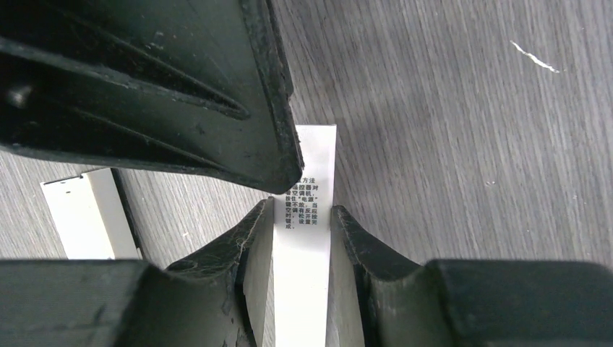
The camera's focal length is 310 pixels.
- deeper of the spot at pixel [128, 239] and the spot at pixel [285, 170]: The spot at pixel [128, 239]
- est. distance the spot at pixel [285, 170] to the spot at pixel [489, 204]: 4.6 inches
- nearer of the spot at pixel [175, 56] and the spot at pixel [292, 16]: The spot at pixel [175, 56]
